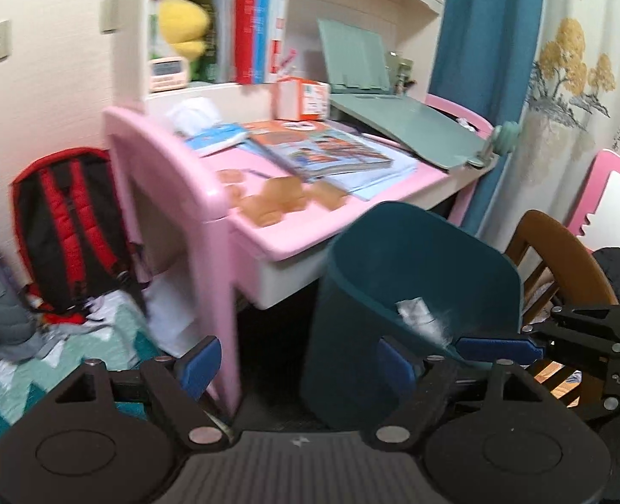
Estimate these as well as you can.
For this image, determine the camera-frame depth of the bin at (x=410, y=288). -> Roughly 49.2 cm
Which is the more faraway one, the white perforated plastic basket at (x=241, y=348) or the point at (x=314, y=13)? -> No white perforated plastic basket visible
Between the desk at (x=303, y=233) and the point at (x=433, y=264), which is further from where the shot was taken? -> The point at (x=433, y=264)
